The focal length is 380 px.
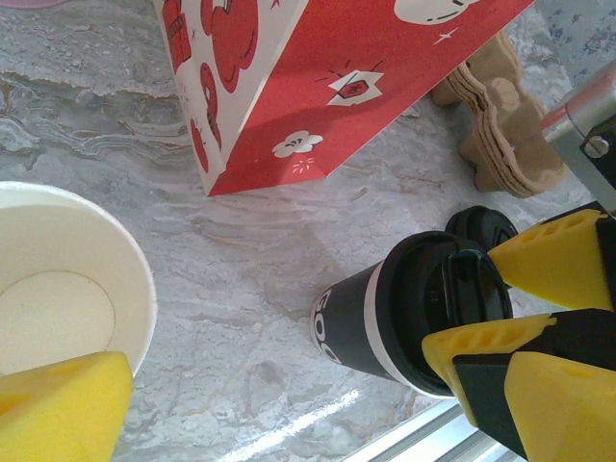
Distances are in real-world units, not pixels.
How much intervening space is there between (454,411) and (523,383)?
11.46 inches

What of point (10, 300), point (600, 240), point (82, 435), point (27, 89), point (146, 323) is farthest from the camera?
point (27, 89)

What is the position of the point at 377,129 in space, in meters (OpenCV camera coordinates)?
(0.045, -0.070, 0.260)

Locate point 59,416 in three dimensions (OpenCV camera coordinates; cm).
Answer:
(-4.7, 3.4, 6.9)

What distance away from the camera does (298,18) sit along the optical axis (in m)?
0.128

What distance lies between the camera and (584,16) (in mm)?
622

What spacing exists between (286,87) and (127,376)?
132mm

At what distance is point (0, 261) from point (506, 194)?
466 mm

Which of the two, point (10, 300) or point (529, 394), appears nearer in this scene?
point (529, 394)

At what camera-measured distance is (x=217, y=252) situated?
0.911 feet

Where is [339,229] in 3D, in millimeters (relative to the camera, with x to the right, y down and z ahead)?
(23, -2, 330)

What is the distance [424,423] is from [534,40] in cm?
57.6

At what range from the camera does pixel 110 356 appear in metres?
0.086

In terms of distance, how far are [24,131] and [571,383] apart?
306mm

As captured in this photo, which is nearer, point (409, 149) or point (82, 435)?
point (82, 435)

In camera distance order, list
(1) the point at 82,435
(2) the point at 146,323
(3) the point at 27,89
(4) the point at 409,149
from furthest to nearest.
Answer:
(4) the point at 409,149 > (3) the point at 27,89 > (2) the point at 146,323 > (1) the point at 82,435

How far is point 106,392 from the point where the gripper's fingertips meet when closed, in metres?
0.048

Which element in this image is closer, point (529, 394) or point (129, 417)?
point (529, 394)

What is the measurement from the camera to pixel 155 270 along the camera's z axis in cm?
25.6

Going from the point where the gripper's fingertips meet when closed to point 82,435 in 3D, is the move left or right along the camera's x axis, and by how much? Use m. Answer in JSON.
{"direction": "left", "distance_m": 0.048}

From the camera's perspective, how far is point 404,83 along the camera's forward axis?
205 mm

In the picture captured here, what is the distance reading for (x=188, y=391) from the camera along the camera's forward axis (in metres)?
0.246

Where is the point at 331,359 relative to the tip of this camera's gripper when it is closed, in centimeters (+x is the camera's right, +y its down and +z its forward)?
(1.3, 6.2, 19.4)

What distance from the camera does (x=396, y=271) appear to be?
0.196 meters

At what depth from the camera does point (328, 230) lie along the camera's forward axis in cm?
32.5

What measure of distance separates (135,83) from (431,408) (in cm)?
35.9

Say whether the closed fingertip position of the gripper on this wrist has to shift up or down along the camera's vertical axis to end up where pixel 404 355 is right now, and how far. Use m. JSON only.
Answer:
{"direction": "down", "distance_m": 0.026}
